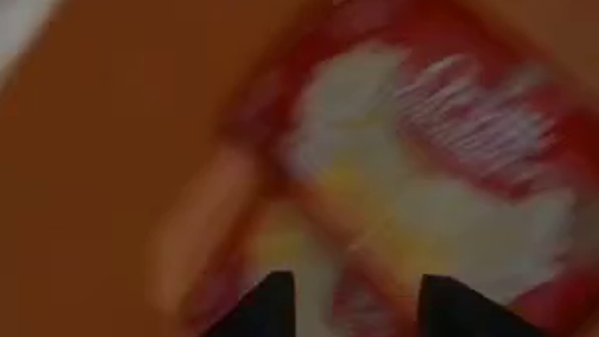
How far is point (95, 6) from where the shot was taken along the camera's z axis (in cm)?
20.6

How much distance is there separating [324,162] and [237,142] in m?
0.05

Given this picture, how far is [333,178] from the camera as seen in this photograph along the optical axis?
0.848 ft

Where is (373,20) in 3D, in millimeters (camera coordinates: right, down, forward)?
(30, -59, 258)

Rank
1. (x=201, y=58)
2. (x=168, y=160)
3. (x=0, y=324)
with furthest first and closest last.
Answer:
(x=168, y=160), (x=201, y=58), (x=0, y=324)

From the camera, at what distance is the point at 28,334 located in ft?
0.78

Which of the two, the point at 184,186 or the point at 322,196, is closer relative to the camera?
the point at 322,196

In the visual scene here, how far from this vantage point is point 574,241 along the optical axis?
8.27 inches

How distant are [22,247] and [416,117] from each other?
6.19 inches

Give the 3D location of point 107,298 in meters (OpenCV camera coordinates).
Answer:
(-0.084, 0.057, 0.277)

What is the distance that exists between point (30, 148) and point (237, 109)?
92 millimetres

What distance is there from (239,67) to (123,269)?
10.5cm

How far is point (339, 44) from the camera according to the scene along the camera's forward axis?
26.3 centimetres

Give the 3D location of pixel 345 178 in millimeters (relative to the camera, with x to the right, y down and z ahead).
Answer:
(19, 4, 256)

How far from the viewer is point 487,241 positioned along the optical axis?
0.23m

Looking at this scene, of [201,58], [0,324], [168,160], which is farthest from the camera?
[168,160]

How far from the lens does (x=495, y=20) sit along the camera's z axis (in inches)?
9.64

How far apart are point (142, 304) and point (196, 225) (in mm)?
44

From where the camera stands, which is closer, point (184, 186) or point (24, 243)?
point (24, 243)

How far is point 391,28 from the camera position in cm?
25.4

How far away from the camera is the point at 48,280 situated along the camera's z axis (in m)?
0.25

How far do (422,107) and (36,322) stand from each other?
0.17 metres

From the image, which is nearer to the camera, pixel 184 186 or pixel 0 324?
pixel 0 324
